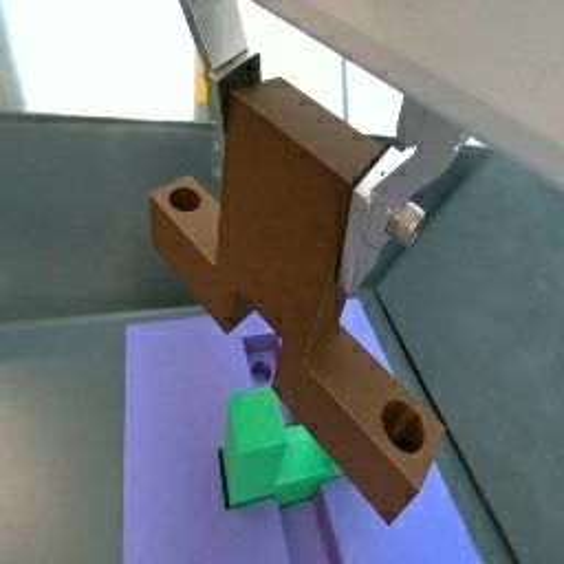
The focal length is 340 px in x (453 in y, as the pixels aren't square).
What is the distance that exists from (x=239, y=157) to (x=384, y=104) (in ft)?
1.27

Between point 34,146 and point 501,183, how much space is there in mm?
483

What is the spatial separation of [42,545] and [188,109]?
0.32m

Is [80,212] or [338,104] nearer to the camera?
[80,212]

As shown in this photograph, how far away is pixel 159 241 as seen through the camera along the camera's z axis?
0.697ft

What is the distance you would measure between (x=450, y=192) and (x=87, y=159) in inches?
16.42

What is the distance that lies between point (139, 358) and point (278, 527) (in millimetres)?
145

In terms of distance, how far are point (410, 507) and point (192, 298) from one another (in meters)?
0.26

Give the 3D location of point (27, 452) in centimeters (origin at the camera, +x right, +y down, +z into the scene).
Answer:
(-19.8, 10.2, 27.1)

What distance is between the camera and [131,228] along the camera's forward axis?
340 mm

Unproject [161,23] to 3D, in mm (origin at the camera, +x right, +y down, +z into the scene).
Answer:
(-117, -200, 350)

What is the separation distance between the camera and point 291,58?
15.58 inches

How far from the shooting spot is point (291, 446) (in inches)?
9.79

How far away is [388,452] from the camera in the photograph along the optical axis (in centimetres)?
14.1

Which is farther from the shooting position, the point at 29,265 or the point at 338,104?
the point at 338,104

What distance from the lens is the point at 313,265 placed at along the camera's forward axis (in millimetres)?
135

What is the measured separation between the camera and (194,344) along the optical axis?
29.6 centimetres

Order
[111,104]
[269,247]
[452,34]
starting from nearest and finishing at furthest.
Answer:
[452,34] < [269,247] < [111,104]

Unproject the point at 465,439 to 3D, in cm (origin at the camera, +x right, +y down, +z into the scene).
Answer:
(19.0, 11.8, 34.0)

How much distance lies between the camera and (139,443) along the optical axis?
0.24 meters

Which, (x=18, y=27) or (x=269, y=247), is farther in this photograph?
(x=18, y=27)

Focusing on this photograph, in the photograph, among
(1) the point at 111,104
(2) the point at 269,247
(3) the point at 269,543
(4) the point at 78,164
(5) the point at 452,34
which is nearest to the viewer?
(5) the point at 452,34

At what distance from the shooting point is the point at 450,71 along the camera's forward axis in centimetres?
6.6
